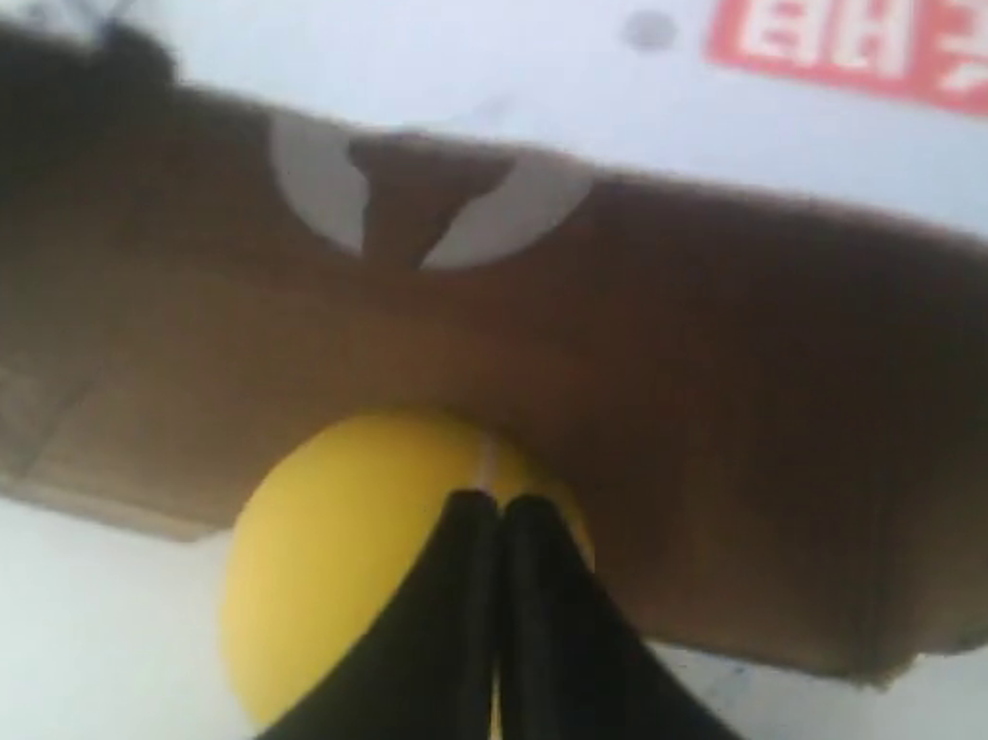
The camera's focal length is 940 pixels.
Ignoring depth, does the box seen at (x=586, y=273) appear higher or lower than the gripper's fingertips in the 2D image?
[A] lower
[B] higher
B
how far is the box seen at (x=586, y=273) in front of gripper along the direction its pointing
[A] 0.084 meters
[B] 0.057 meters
A
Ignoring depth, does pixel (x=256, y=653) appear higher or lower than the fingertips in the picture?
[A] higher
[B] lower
B
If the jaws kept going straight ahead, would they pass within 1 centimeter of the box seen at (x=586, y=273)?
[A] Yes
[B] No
B
